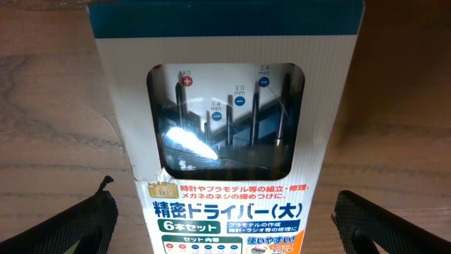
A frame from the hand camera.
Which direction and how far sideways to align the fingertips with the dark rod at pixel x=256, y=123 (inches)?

right 0.5

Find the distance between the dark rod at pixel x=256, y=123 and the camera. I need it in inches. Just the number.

3.5

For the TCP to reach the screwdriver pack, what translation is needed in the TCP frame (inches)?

right 0.0, then up 2.2, then forward 0.4

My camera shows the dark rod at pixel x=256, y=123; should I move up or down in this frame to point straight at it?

up

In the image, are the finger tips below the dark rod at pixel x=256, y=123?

yes

